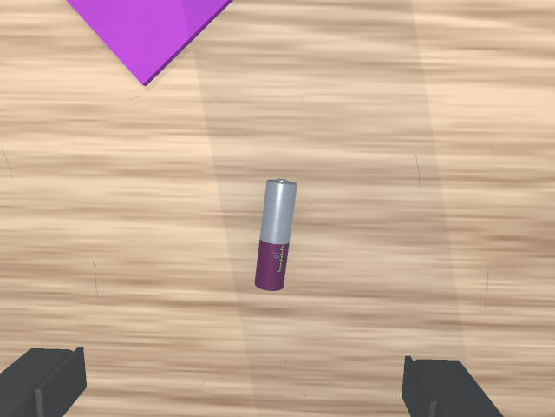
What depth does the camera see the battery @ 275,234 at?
Looking through the camera, the battery @ 275,234 is about 20.9cm away.
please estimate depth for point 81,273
The z-distance from the camera to point 81,273 is 23.6cm.
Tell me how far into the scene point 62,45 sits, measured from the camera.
Measured from the camera, point 62,45 is 21.1cm away.
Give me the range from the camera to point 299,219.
The estimated depth of point 299,219 from the camera is 22.6cm.
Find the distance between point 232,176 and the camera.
Point 232,176 is at a depth of 22.3cm.
